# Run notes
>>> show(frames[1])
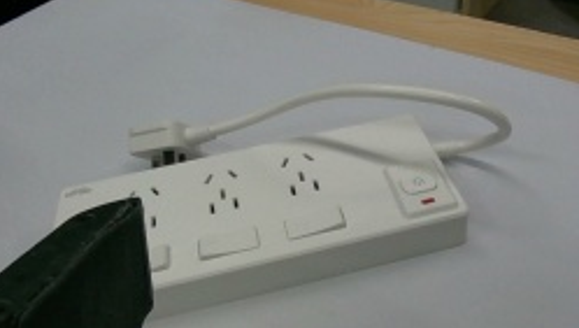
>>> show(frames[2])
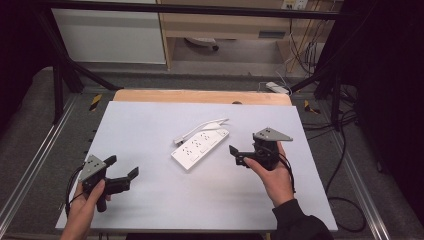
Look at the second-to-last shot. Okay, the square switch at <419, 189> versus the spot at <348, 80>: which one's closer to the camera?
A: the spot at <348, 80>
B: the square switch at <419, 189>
B
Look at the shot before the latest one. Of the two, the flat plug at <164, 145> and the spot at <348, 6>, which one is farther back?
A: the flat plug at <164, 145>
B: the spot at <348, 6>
B
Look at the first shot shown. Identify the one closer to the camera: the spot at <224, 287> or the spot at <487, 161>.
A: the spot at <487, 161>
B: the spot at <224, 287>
B
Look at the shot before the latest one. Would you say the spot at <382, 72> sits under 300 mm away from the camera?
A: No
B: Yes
A
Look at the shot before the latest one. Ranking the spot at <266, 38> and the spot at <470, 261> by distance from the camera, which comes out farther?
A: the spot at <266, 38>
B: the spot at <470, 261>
A
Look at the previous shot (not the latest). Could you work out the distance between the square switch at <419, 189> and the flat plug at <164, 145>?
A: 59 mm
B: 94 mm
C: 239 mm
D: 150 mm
D
